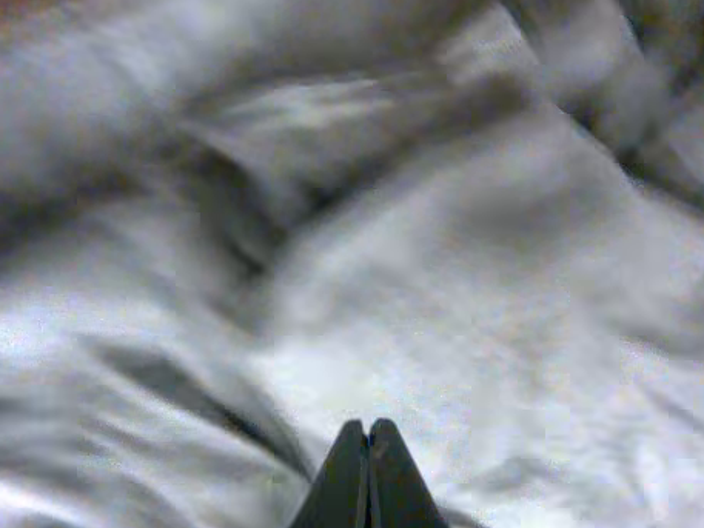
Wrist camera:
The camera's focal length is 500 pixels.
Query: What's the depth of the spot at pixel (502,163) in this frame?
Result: 19.2 centimeters
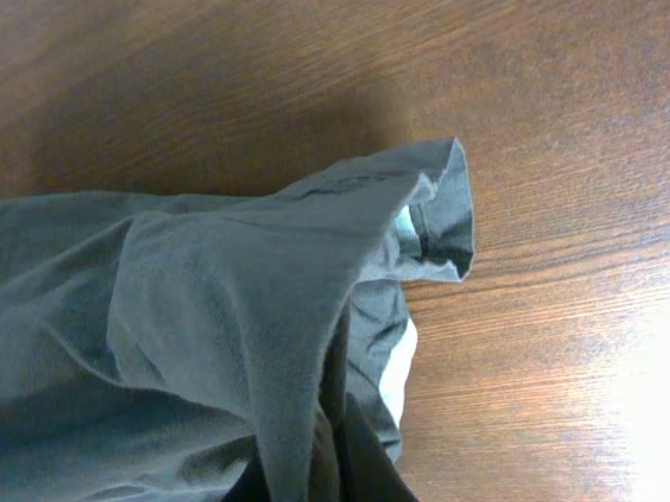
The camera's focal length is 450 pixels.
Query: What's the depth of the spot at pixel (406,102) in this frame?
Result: 32.6 centimeters
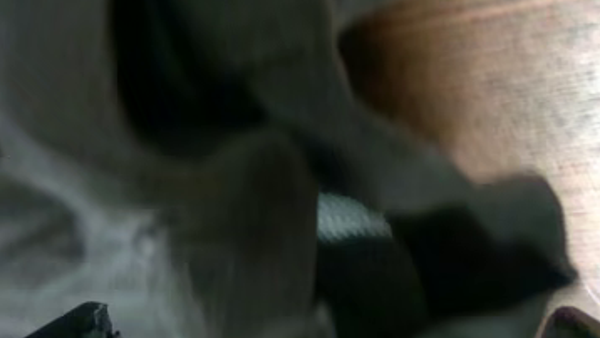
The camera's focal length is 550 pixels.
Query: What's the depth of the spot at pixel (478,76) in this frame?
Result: 10.2 centimeters
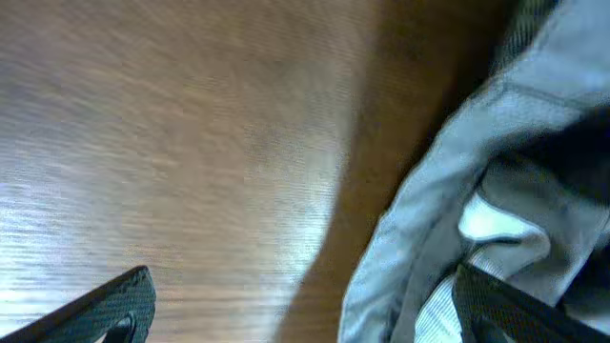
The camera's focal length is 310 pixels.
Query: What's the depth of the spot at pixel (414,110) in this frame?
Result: 14.6 centimeters
